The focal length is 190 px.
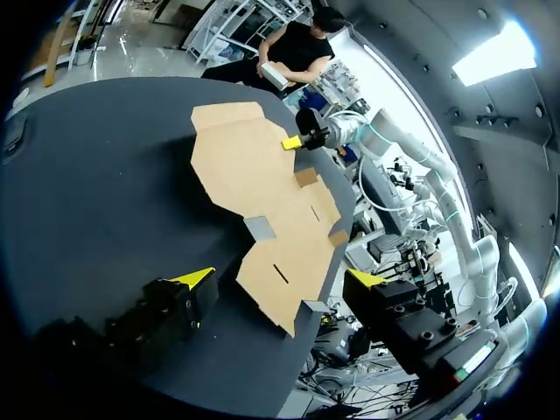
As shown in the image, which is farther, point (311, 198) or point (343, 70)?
point (343, 70)

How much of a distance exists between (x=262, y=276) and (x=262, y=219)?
0.292 feet

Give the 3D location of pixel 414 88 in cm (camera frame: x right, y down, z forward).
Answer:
(308.8, -272.7, 280.5)

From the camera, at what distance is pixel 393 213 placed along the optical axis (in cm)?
146.0

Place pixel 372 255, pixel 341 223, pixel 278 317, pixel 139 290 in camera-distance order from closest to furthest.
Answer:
1. pixel 139 290
2. pixel 278 317
3. pixel 341 223
4. pixel 372 255

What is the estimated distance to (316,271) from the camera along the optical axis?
35.0 cm

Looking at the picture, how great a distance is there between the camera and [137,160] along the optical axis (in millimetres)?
210

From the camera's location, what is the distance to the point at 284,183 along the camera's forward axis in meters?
0.362

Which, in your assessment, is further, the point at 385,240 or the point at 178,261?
the point at 385,240

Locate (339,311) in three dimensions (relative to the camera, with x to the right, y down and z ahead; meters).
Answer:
(0.537, 0.985, 1.470)

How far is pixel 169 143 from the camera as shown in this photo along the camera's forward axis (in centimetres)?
26.5

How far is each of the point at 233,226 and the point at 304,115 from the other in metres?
0.345

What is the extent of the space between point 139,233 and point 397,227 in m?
1.673

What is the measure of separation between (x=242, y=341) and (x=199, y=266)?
4.57 inches

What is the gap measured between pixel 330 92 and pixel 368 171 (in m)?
3.304

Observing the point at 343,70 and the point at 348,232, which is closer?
the point at 348,232

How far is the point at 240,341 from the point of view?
0.616 feet

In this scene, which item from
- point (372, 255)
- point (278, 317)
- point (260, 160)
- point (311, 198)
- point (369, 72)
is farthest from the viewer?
point (369, 72)

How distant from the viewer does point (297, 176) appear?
0.402 m

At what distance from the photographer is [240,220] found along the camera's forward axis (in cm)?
29.7

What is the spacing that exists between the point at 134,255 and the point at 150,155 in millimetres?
158

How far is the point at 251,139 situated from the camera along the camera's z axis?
0.311m

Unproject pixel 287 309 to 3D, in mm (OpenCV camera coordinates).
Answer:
(9, 157, 249)
